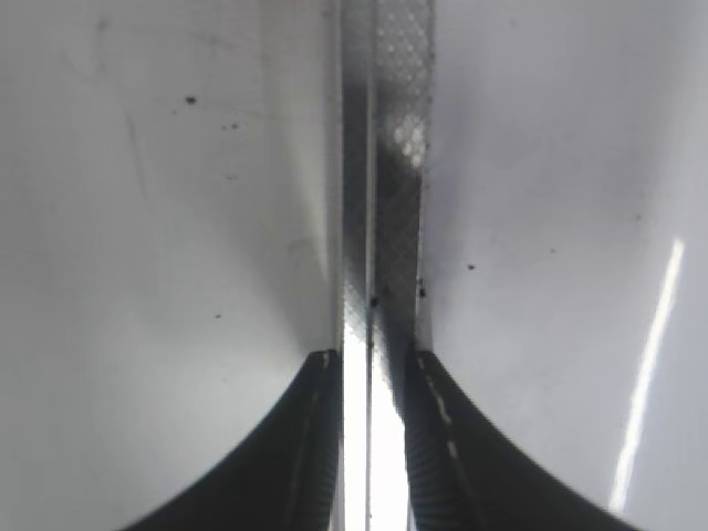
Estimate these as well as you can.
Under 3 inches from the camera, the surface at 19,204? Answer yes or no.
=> No.
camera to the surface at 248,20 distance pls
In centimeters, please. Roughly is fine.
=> It's about 10 centimeters away.
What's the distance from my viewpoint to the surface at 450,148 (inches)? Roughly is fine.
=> Approximately 4 inches.
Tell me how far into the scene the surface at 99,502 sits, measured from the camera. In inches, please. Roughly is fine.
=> Roughly 5 inches.
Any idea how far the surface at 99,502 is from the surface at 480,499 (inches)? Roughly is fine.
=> ~4 inches
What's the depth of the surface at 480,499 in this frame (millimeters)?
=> Somewhere near 66 millimeters.
